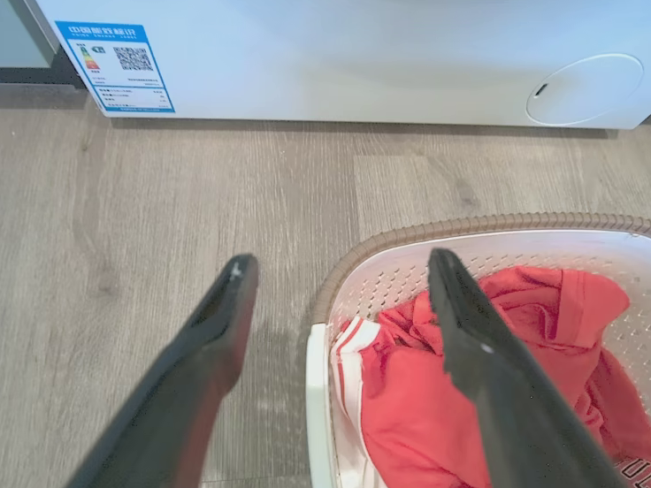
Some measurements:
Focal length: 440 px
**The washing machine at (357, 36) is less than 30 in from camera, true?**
Yes

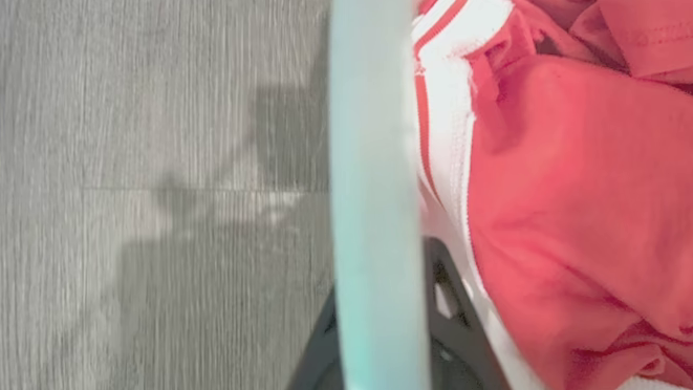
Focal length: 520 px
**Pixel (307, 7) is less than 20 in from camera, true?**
Yes

